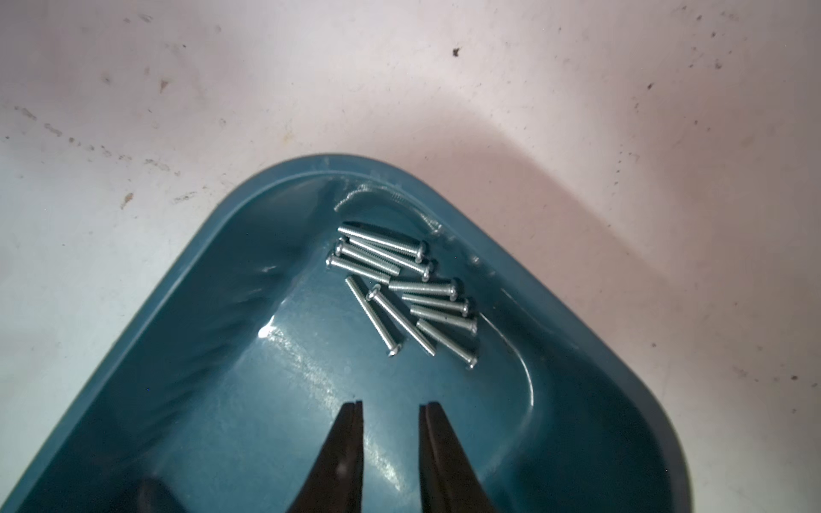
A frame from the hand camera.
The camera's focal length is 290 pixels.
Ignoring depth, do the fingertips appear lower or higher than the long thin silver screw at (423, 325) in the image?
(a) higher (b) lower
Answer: b
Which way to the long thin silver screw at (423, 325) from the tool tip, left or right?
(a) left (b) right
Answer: b
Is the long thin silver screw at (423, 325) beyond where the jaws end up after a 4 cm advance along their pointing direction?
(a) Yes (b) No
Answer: a
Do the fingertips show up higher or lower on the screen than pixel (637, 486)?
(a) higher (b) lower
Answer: a
